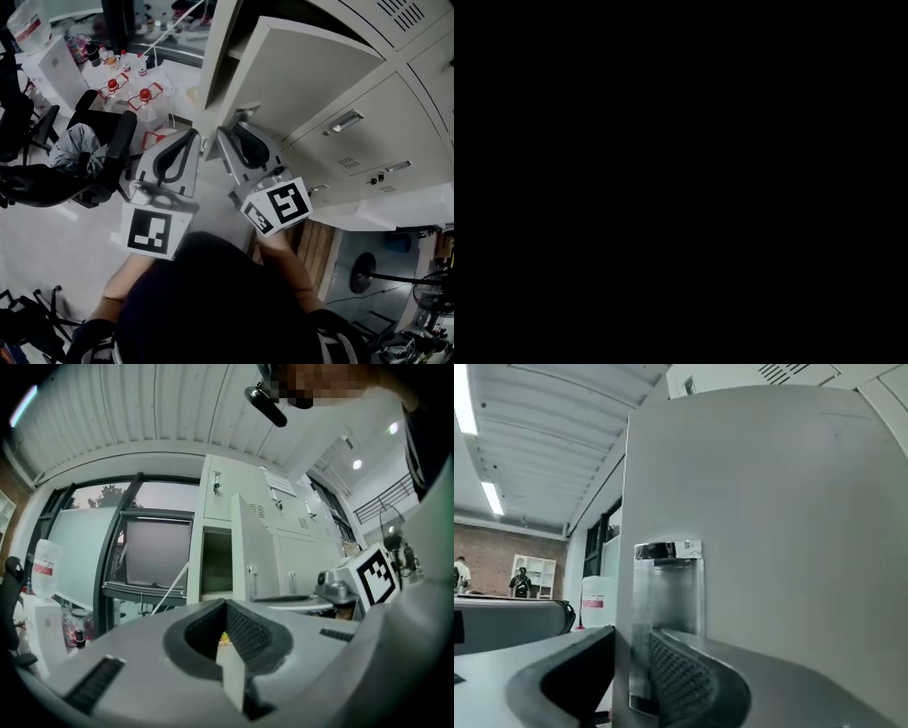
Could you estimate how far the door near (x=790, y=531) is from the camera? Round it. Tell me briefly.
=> Approximately 4 inches.
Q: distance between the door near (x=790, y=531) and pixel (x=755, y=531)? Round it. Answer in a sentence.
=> I'd say 1 inch.
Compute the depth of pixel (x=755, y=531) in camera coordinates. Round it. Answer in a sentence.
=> It's roughly 4 inches from the lens.
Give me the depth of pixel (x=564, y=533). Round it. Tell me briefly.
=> Approximately 147 inches.
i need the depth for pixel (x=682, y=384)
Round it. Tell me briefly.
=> Estimated at 14 inches.
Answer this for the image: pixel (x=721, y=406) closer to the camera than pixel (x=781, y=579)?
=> Nope
